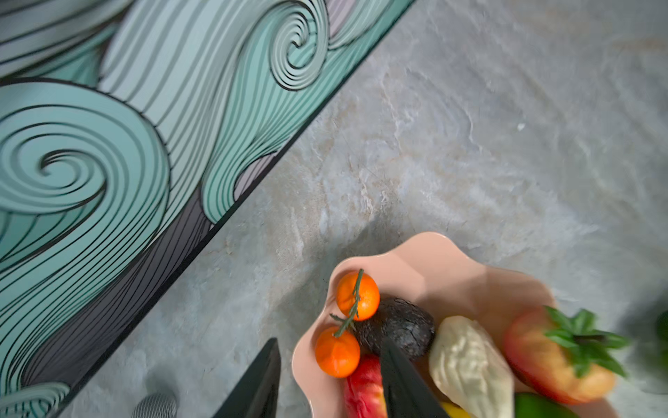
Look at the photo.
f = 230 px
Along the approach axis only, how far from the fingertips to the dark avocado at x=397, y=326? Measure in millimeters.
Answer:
~92 millimetres.
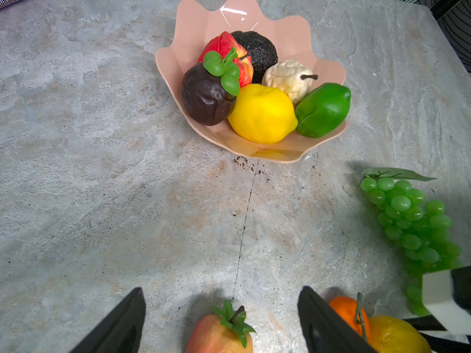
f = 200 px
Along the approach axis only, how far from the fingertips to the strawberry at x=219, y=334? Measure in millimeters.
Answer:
~35 millimetres.
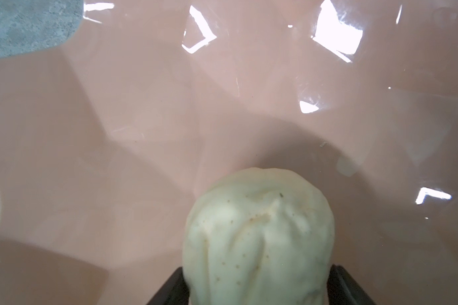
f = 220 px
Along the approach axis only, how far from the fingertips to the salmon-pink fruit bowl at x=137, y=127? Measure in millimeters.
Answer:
~65 millimetres.
